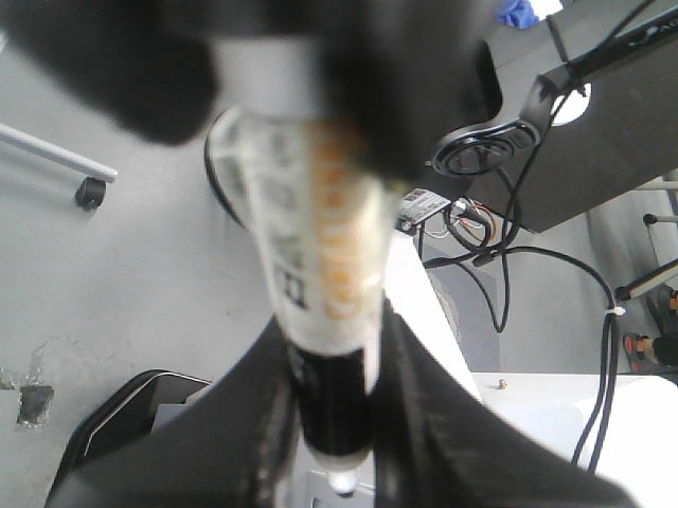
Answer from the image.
| which nearer pixel (230, 277) or pixel (22, 407) | pixel (22, 407) |
| direct distance pixel (22, 407)–pixel (459, 71) | 109 cm |
| direct distance pixel (161, 247)–pixel (230, 277) | 18 cm |
